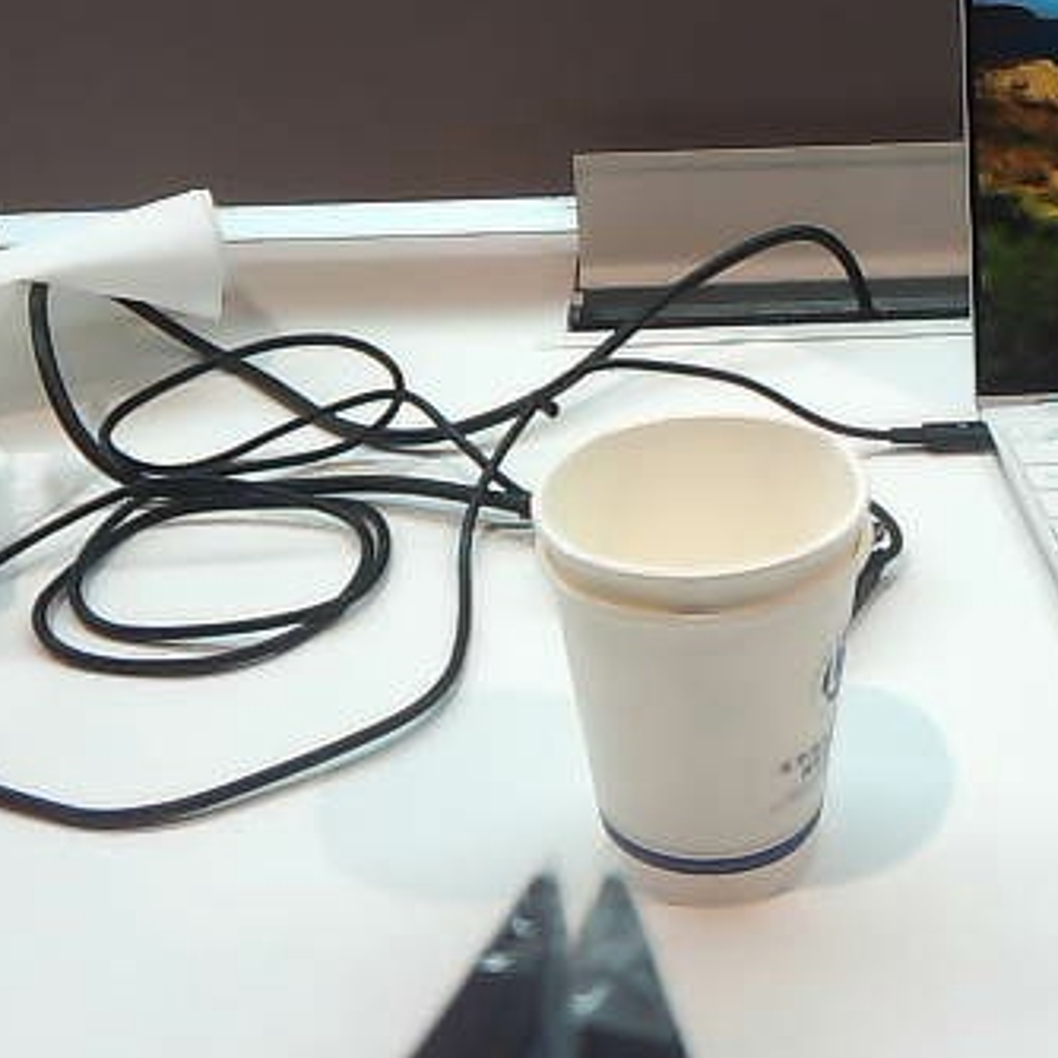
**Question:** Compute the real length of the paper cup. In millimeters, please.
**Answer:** 109

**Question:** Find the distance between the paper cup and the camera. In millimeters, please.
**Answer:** 345

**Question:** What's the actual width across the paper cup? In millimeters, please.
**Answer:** 58

